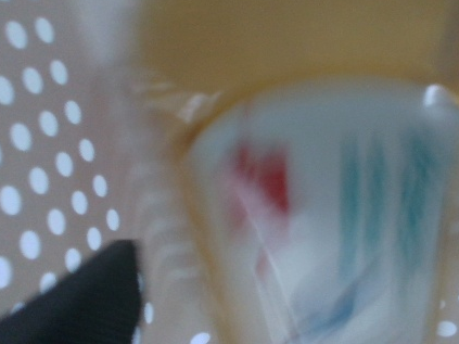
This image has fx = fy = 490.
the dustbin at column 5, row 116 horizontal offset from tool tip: Left 0.107 metres
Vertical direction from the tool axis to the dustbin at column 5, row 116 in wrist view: Up
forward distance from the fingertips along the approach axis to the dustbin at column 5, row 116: 0.073 metres
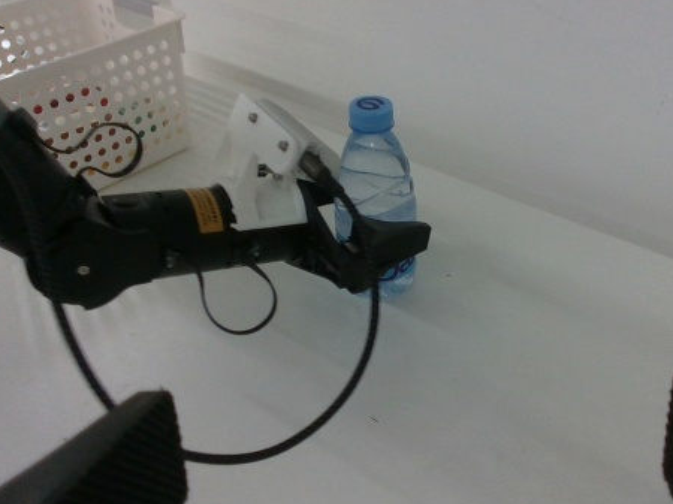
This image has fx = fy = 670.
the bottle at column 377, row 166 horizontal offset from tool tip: Left 0.023 metres
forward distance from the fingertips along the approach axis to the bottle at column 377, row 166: 0.391 metres
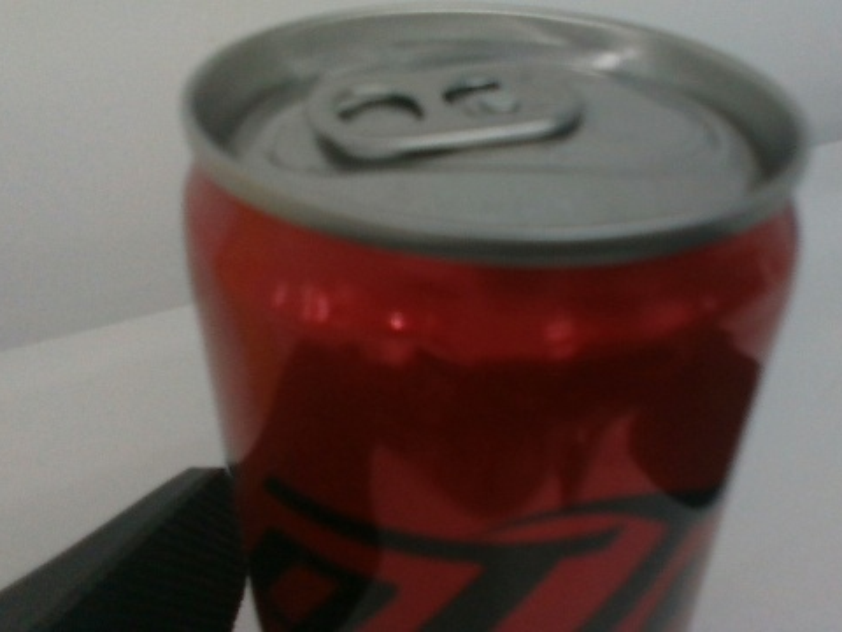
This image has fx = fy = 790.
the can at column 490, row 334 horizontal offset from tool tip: Left 0.014 metres
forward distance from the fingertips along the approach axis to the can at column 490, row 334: 0.179 metres
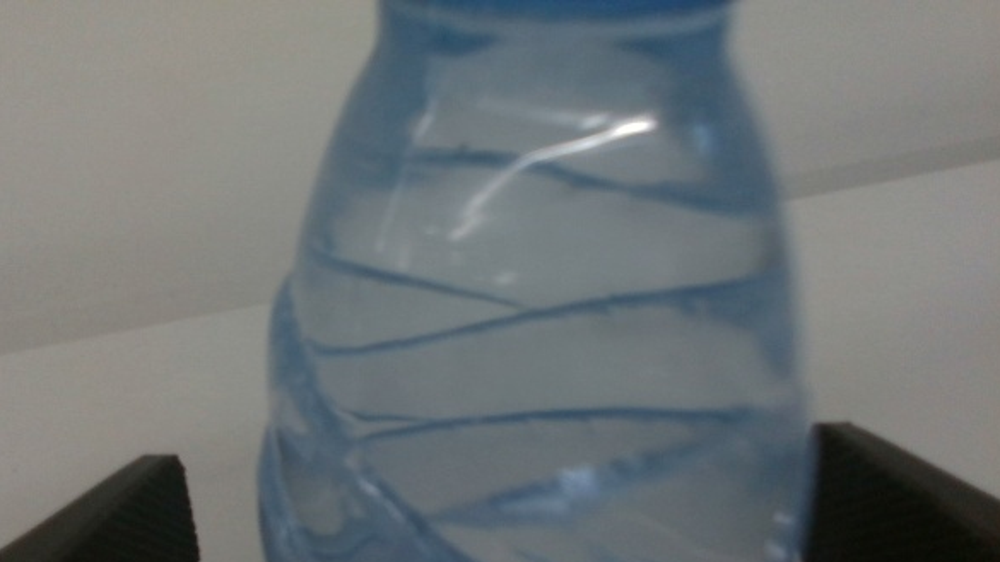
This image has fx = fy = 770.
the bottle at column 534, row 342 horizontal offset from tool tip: Right 0.021 metres
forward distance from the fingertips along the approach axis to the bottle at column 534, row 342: 0.155 metres
